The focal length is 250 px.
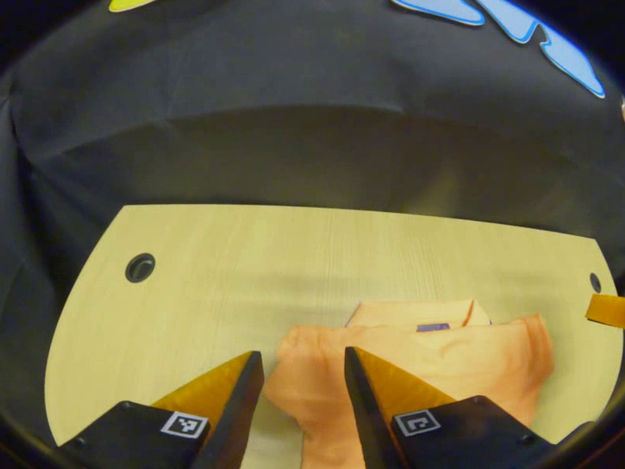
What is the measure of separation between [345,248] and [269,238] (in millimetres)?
112

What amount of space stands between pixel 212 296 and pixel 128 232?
0.839 ft

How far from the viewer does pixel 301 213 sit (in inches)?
15.45

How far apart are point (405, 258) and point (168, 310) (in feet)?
1.15

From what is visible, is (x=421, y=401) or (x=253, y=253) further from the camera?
(x=253, y=253)

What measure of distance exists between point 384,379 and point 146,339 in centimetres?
32.4

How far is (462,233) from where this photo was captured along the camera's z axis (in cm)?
37.1

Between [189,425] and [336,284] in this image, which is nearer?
[189,425]

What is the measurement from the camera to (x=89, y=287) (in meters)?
0.31

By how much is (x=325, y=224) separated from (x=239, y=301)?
18.1 cm

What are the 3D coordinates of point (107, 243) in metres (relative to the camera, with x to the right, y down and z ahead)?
(-0.408, 0.014, 0.374)

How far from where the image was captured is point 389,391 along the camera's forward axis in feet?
0.27

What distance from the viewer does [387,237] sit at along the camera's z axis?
1.191 ft

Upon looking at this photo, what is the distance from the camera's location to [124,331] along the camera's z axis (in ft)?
0.87

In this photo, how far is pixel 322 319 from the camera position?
293 mm

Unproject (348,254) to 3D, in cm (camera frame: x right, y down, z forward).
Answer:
(5.1, 3.1, 34.7)

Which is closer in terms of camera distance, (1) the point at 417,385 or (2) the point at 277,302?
(1) the point at 417,385

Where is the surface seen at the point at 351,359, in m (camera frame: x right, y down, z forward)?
(0.022, 0.078, 0.121)

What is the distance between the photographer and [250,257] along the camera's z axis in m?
0.34

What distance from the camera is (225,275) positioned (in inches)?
12.89

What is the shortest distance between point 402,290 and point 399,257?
5.6cm

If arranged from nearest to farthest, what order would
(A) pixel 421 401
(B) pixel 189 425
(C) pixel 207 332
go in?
(B) pixel 189 425, (A) pixel 421 401, (C) pixel 207 332

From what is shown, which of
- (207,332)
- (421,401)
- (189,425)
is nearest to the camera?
(189,425)
